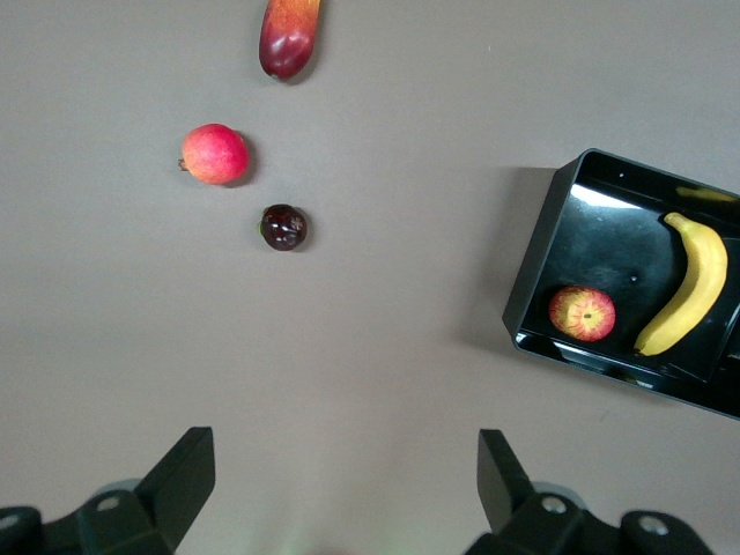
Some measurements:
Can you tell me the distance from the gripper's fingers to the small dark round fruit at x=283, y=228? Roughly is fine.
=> 17 inches
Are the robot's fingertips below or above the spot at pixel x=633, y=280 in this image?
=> below
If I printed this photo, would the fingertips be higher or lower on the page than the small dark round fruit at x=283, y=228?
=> lower
